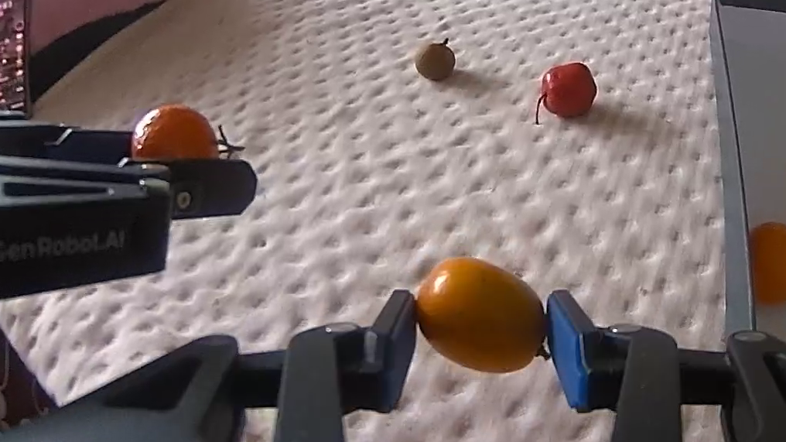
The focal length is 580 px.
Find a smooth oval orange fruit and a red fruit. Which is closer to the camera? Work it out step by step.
Smooth oval orange fruit: at (481, 313), depth ≈ 13.6 cm
Red fruit: at (570, 89), depth ≈ 31.9 cm
Depths: 13.6 < 31.9
Answer: smooth oval orange fruit
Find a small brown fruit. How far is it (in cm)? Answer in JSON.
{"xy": [435, 61], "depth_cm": 37.0}
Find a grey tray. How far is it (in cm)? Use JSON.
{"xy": [731, 152], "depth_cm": 24.6}
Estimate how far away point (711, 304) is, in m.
0.223
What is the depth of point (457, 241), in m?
0.268
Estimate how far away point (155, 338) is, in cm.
22.5
